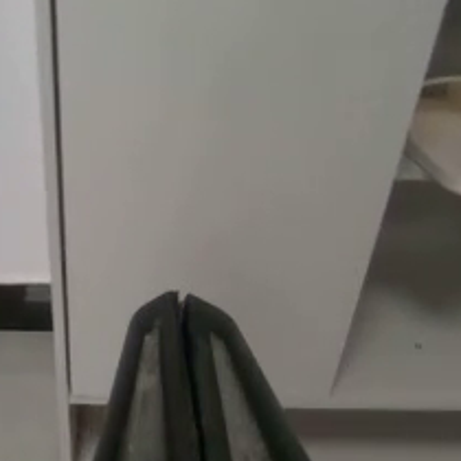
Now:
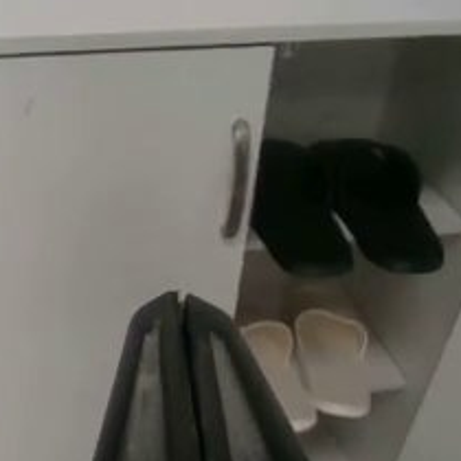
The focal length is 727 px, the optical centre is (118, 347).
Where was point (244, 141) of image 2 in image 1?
out of view
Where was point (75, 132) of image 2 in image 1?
out of view
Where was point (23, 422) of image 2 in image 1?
[147, 83]
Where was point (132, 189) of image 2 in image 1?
out of view
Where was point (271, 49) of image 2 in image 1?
out of view
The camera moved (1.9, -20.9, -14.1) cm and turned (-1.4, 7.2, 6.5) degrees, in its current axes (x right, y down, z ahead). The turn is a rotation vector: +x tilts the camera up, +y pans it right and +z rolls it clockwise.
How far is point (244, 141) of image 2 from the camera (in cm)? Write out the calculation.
Match in image 1: out of view, so can't triangulate
Depth ≈ 41.3 cm
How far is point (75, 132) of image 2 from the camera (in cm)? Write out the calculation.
Match in image 1: out of view, so can't triangulate
Depth ≈ 39.5 cm
